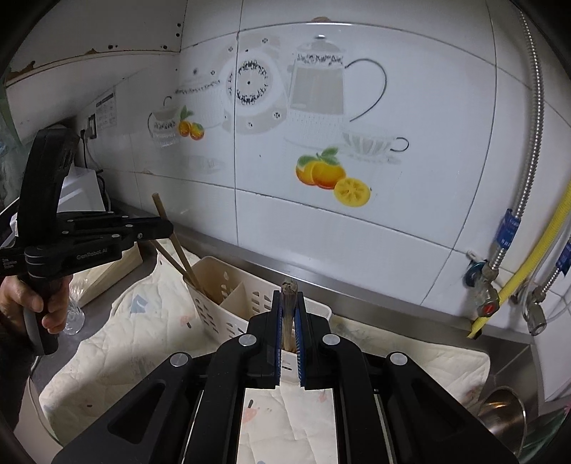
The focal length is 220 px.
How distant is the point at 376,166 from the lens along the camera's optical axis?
0.750ft

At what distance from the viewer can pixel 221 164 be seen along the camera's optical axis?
1.048 ft

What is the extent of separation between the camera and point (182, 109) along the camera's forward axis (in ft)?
0.96

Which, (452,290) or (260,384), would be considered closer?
(260,384)

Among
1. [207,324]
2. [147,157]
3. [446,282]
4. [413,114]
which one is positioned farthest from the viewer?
[147,157]

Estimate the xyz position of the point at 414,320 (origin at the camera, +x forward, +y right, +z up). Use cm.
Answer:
(28.0, 19.8, -12.0)

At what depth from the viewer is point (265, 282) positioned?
28.3cm

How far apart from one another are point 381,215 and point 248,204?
197 mm

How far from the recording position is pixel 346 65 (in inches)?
7.02

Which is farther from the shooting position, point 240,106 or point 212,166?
point 212,166

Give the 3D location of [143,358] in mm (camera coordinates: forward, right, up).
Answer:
(288, -250, -203)

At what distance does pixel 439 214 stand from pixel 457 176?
54 millimetres

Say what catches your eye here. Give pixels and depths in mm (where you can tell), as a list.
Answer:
- white slotted utensil holder (221, 286): 332 mm
- steel pot (503, 410)
- yellow hose (528, 264)
- dark-tipped chopstick (289, 286)
- glass (74, 314)
- wooden chopstick (162, 211)

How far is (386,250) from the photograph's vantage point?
0.906 ft

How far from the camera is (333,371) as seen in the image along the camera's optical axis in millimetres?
67

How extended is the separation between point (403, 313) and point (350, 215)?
0.17 m

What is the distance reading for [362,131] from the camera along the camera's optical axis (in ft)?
0.70

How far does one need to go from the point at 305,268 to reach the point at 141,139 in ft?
1.46
